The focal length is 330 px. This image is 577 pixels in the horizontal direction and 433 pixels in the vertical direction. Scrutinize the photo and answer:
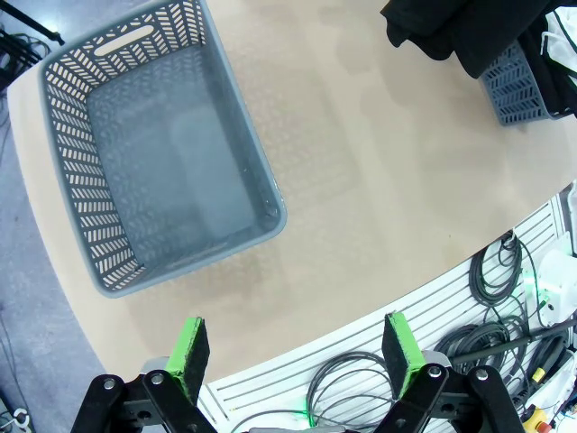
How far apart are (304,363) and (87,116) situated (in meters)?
0.59

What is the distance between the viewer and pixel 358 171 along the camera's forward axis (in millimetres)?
461

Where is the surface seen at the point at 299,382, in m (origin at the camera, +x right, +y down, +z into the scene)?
(0.028, 0.332, 0.610)

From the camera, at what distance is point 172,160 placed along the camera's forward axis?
42.7 cm

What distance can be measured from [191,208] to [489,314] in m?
0.70

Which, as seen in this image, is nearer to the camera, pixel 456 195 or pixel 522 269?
pixel 456 195

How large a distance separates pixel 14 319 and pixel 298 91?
171.1cm

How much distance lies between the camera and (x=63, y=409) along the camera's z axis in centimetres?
121.9

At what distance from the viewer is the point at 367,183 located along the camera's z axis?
463 millimetres

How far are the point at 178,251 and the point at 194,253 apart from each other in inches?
1.13

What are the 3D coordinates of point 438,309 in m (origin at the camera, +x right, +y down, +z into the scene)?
(0.333, 0.199, 0.643)

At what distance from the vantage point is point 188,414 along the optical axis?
0.08 m

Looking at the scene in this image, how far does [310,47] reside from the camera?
0.45 metres

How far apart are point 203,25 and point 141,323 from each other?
0.42 m

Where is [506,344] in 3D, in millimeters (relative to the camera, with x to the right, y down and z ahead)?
(534, 304, 624)

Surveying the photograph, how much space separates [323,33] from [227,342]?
0.49 meters

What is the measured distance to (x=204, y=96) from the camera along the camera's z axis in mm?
428

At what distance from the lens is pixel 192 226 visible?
1.422 ft

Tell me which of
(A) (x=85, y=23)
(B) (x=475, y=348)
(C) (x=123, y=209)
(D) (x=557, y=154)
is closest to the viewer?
(C) (x=123, y=209)

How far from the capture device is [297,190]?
452 mm

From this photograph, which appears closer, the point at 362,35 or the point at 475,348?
the point at 362,35

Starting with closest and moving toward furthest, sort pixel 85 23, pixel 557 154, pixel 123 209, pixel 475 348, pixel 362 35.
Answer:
1. pixel 123 209
2. pixel 362 35
3. pixel 557 154
4. pixel 475 348
5. pixel 85 23

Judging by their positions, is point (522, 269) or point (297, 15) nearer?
point (297, 15)
